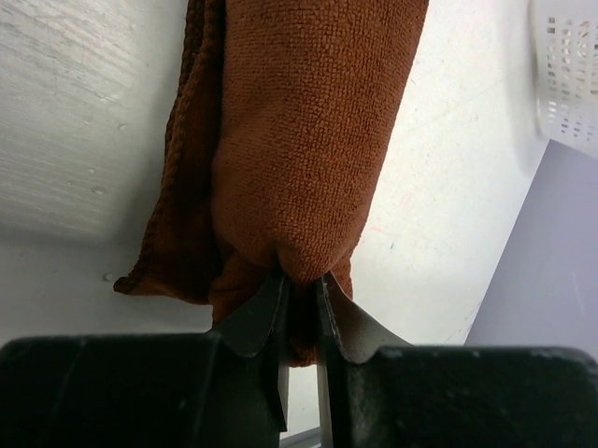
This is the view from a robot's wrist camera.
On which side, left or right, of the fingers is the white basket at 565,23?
That's right.

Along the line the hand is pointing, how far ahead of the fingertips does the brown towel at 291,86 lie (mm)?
About 20 millimeters along the axis.

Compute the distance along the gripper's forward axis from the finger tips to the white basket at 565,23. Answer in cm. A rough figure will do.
26 centimeters or so.

